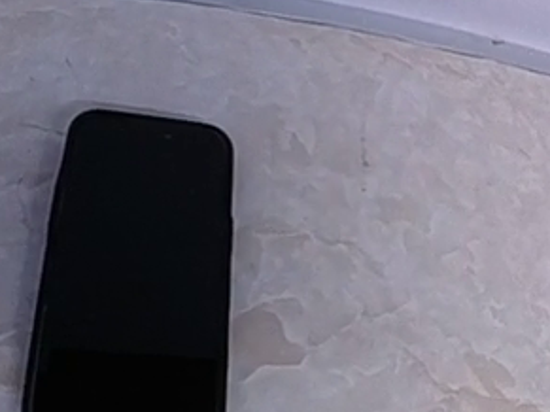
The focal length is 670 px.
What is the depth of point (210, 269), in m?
0.273
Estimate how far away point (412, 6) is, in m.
0.405
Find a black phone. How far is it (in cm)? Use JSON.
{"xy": [131, 333], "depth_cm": 25.4}
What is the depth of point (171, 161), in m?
0.294
